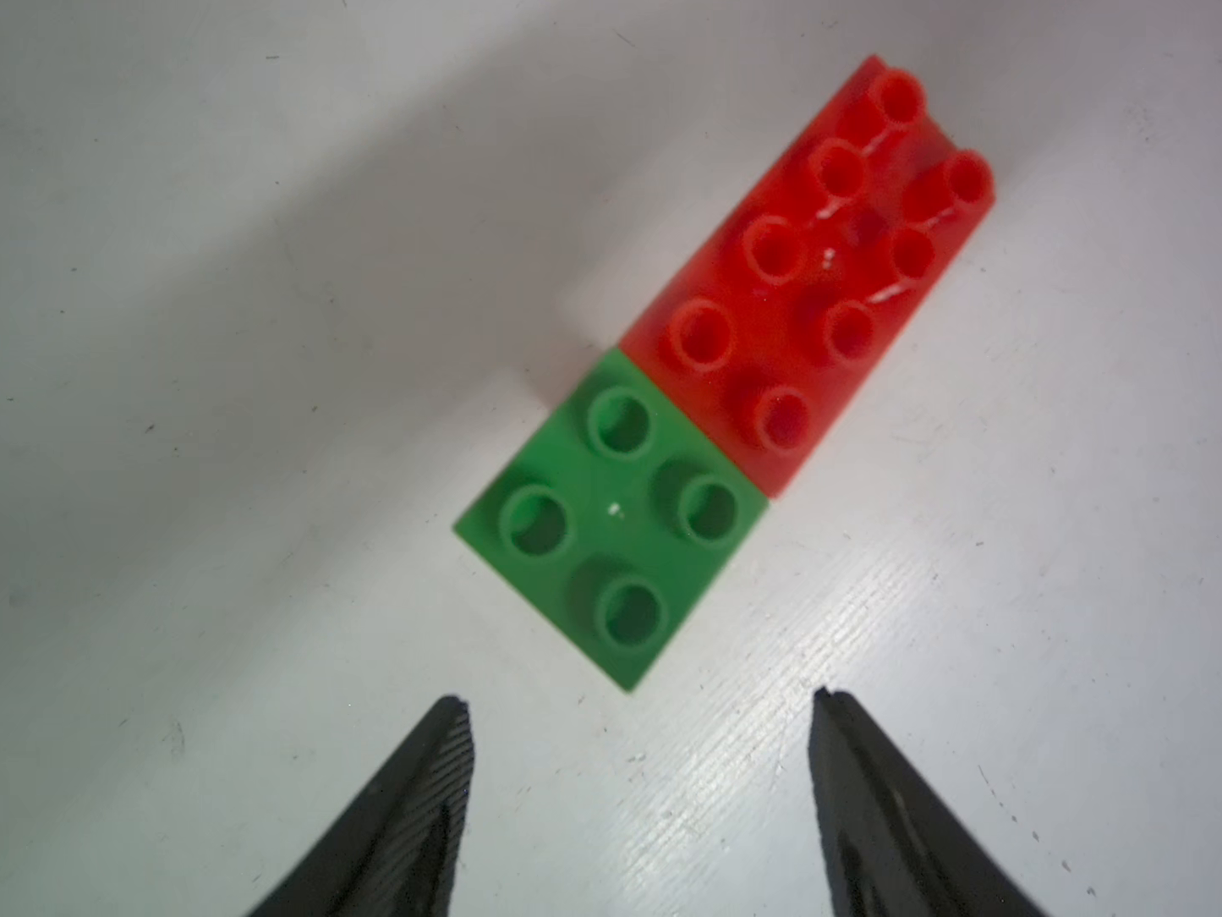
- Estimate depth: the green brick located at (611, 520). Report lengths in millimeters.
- 76 mm
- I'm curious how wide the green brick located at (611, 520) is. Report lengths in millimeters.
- 30 mm
